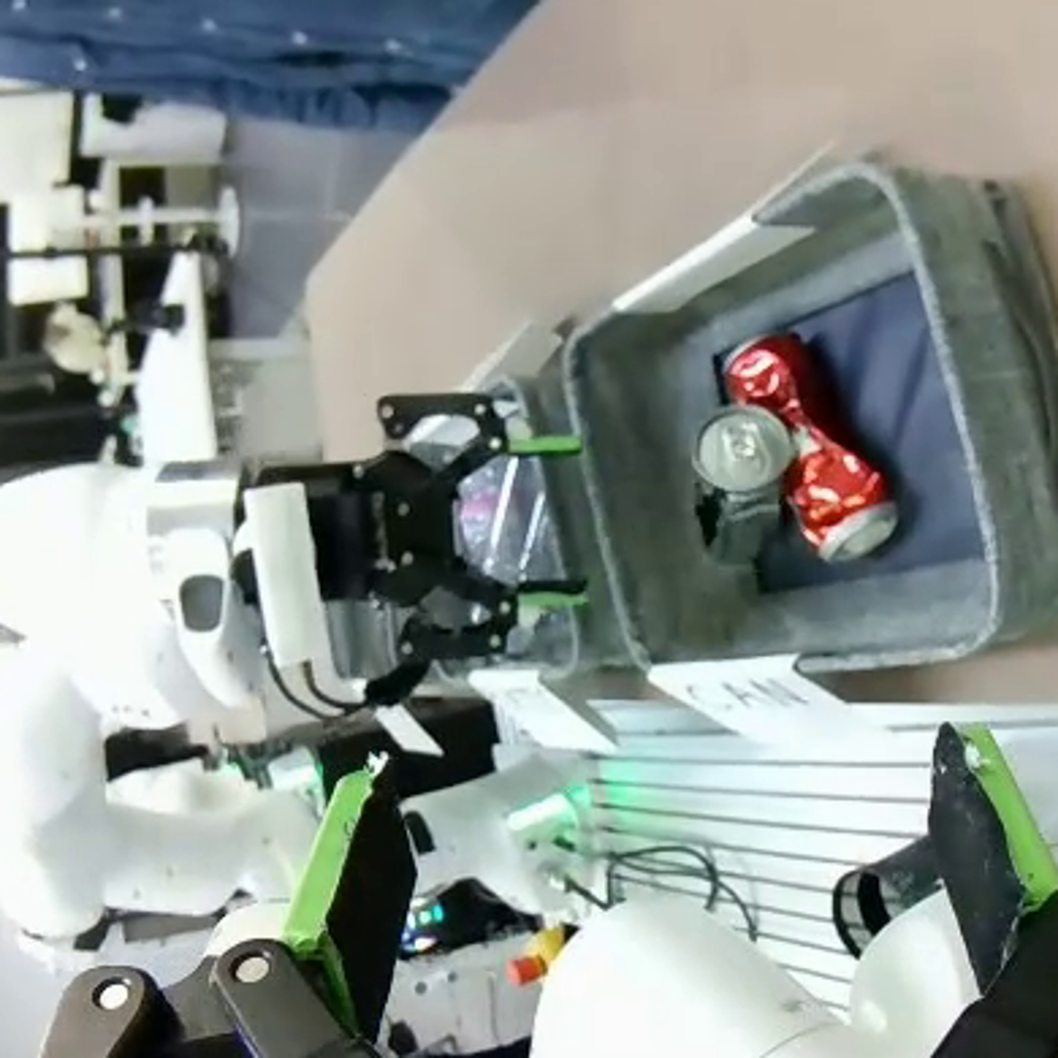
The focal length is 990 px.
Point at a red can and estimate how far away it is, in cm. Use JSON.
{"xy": [839, 497], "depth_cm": 53.0}
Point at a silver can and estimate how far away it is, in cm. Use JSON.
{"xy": [744, 446], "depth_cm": 53.4}
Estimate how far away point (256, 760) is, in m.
1.862
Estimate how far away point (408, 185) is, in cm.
114.6
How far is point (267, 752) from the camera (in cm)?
185.9
